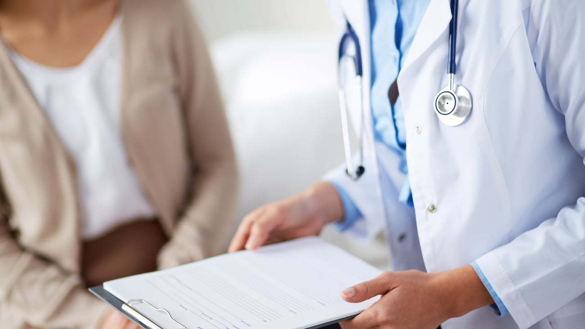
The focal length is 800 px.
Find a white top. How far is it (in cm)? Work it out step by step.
Location: (92, 132)
Opposite edges: (76, 68), (114, 227)
Span in the image = sqrt((114 - 76)^2 + (227 - 68)^2) = 163 px
Physical span: about 24.2 cm
Distance = focal length * physical span / span in the image = 800 * 24.2 / 163 = 118.8 cm
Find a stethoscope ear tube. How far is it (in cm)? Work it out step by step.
Location: (343, 100)
Opposite edges: (345, 19), (354, 179)
Span in the image = sqrt((354 - 345)^2 + (179 - 19)^2) = 160 px
Physical span: about 20.9 cm
Distance = focal length * physical span / span in the image = 800 * 20.9 / 160 = 104.5 cm
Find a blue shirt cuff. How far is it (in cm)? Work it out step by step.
Location: (492, 292)
Opposite edges: (473, 262), (504, 315)
Span in the image = sqrt((504 - 473)^2 + (315 - 262)^2) = 61 px
Physical span: about 6.7 cm
Distance = focal length * physical span / span in the image = 800 * 6.7 / 61 = 87.9 cm
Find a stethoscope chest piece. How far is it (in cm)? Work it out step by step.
Location: (453, 105)
Opposite edges: (444, 123), (462, 86)
Span in the image = sqrt((462 - 444)^2 + (123 - 86)^2) = 41 px
Physical span: about 4.5 cm
Distance = focal length * physical span / span in the image = 800 * 4.5 / 41 = 87.8 cm
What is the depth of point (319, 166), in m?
1.443
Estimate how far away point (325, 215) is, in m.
1.070
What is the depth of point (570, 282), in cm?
85.9
